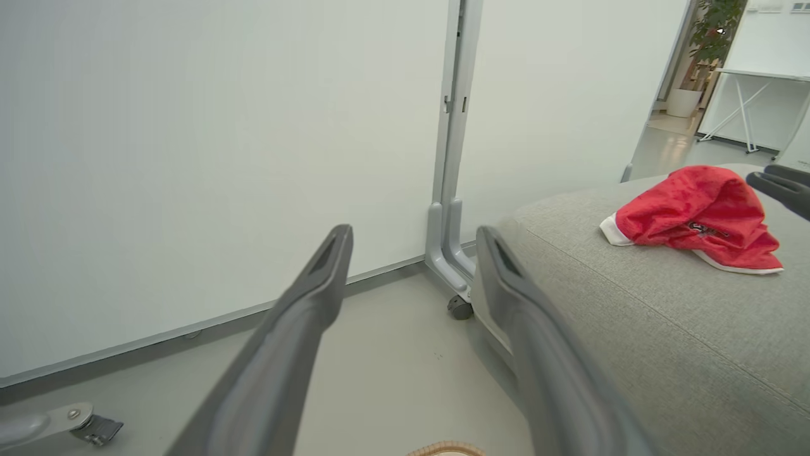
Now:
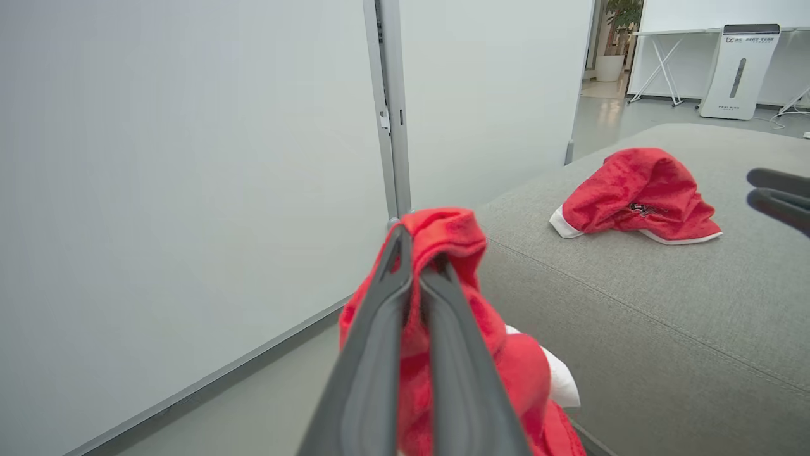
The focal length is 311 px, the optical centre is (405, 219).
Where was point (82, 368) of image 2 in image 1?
[134, 277]
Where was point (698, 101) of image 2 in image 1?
[776, 153]
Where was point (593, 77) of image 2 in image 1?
[664, 109]
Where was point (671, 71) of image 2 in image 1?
[750, 115]
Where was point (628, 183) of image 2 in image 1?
[692, 199]
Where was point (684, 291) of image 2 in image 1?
[732, 315]
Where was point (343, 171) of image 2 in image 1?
[398, 147]
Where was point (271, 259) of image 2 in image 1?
[316, 217]
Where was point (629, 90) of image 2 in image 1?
[700, 128]
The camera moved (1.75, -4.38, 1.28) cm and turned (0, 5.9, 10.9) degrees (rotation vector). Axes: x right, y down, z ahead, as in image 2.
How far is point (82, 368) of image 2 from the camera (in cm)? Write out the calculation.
In image 1: (134, 277)
Lens distortion: too large to triangulate
Depth ≈ 45.3 cm
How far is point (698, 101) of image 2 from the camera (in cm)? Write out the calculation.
In image 1: (776, 153)
Lens distortion: too large to triangulate
Depth ≈ 295.5 cm
